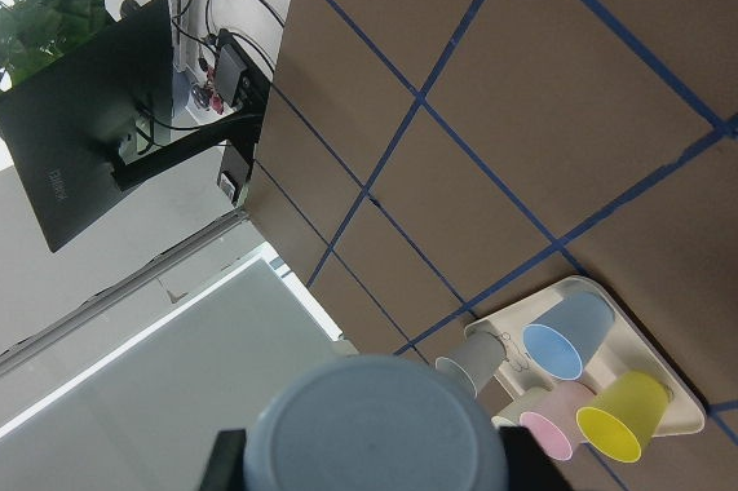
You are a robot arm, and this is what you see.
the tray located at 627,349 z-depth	69 cm
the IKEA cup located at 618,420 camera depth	64 cm
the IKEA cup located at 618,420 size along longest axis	10 cm
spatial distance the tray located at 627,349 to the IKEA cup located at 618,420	9 cm
